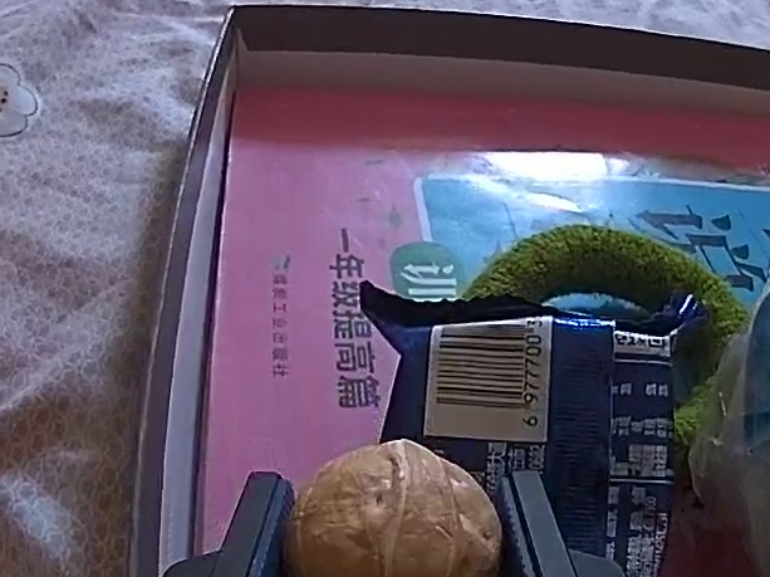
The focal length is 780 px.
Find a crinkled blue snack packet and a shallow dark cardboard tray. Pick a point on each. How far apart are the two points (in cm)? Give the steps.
Crinkled blue snack packet: pixel (501, 384), depth ≈ 13.6 cm
Shallow dark cardboard tray: pixel (383, 48), depth ≈ 26.4 cm
Gap in the image plane ≈ 10.5 cm
Depth gap = 26.4 - 13.6 = 12.8 cm
Total distance = √(gap in the image plane² + depth gap²) = √(10.5² + 12.8²) = 16.6 cm
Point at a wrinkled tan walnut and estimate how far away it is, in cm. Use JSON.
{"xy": [390, 553], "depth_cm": 9.9}
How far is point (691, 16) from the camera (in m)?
0.37
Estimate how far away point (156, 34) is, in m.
0.28
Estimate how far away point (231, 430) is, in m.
0.16
